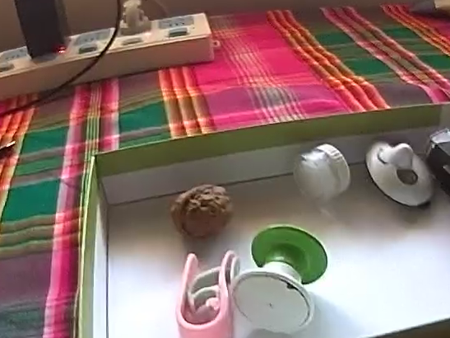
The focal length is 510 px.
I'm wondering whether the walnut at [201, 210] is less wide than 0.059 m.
Yes.
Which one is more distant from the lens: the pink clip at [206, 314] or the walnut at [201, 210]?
The walnut.
